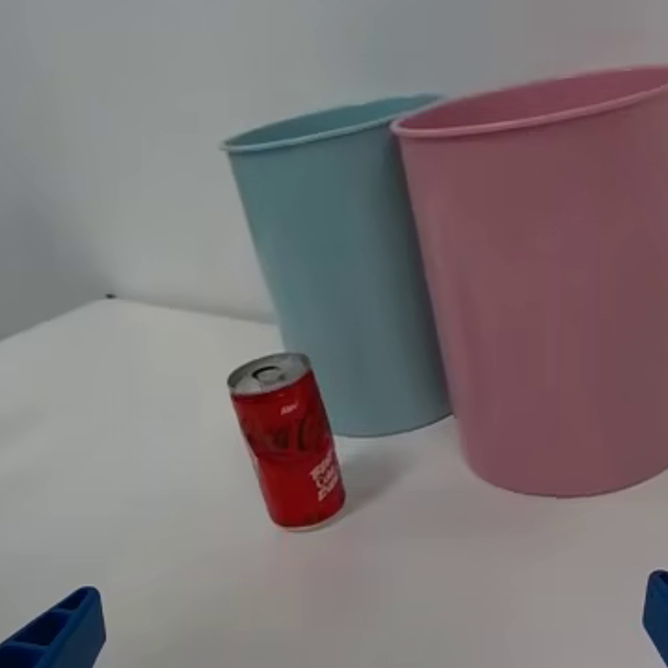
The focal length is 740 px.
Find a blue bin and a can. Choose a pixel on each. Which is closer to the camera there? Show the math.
Blue bin: pixel (339, 278), depth ≈ 49.8 cm
Can: pixel (294, 443), depth ≈ 43.6 cm
Depths: 43.6 < 49.8
Answer: can
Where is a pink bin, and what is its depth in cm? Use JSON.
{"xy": [566, 296], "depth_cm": 38.0}
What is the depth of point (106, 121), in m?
0.84
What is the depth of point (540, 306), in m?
0.39
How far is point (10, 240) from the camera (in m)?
1.17
